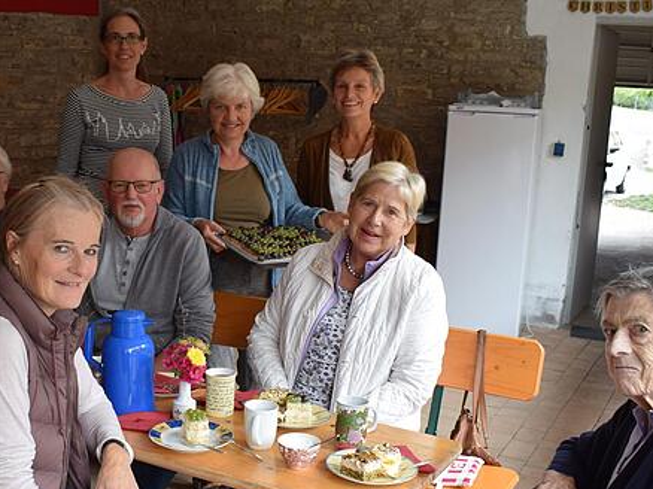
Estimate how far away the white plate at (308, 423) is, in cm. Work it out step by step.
Edges: (278, 425), (332, 414)
Physical size ≈ 14.1 cm
Size in the image = √((332 - 278)² + (425 - 414)²) = 55 px
Focal length ≈ 1020 px
Distance = focal length × physical size / size in the image = 1020 × 14.1 / 55 = 261.5 cm
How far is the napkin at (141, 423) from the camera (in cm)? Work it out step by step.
Edges: (119, 421), (169, 418)
Physical size ≈ 12.9 cm
Size in the image = √((169 - 119)² + (421 - 418)²) = 50 px
Distance = focal length × physical size / size in the image = 1020 × 12.9 / 50 = 263.2 cm
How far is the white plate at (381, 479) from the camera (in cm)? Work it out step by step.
Edges: (324, 464), (418, 470)
Physical size ≈ 21.1 cm
Size in the image = √((418 - 324)² + (470 - 464)²) = 94 px
Distance = focal length × physical size / size in the image = 1020 × 21.1 / 94 = 229.0 cm
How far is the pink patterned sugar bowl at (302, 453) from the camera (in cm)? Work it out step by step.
Edges: (277, 445), (321, 445)
Physical size ≈ 10.0 cm
Size in the image = 321 - 277 = 44 px
Distance = focal length × physical size / size in the image = 1020 × 10.0 / 44 = 231.8 cm
